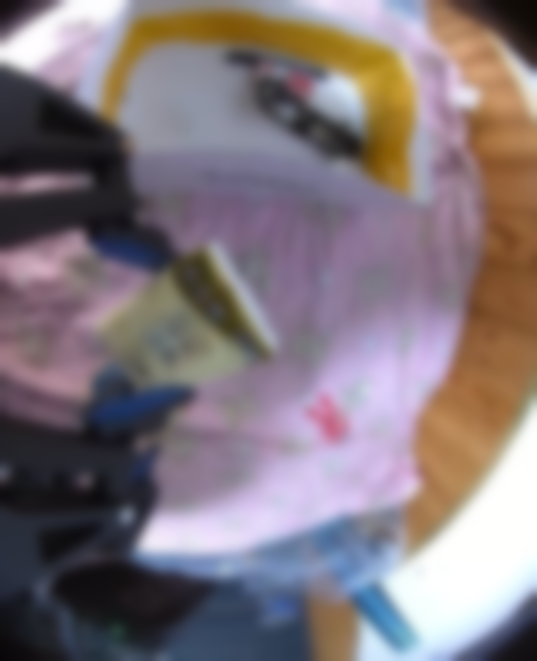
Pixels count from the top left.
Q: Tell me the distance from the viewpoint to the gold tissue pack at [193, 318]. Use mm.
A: about 97 millimeters
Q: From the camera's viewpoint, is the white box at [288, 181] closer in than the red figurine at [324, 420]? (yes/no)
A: yes
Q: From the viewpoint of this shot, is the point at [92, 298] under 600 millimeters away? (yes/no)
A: yes
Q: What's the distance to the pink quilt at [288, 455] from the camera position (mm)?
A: about 384 millimeters
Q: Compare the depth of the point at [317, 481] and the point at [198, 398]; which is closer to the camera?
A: the point at [198, 398]
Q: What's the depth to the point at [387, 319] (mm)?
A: about 349 millimeters
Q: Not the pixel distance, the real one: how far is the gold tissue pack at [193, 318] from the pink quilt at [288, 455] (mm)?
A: about 365 millimeters
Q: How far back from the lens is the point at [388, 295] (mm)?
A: about 336 millimeters
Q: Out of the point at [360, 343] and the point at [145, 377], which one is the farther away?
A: the point at [360, 343]
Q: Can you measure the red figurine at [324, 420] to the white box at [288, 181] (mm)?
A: about 342 millimeters
